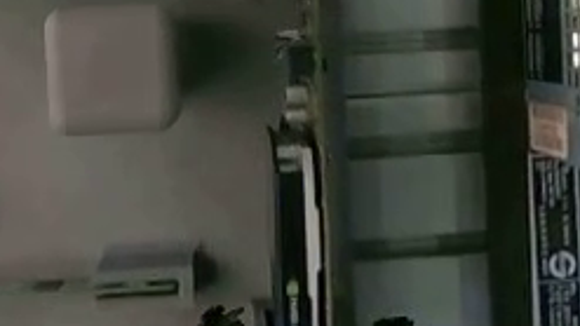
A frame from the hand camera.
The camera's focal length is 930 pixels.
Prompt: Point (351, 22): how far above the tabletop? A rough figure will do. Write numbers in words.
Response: Zero inches

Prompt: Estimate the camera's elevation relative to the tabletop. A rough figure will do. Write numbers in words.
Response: Fourteen inches

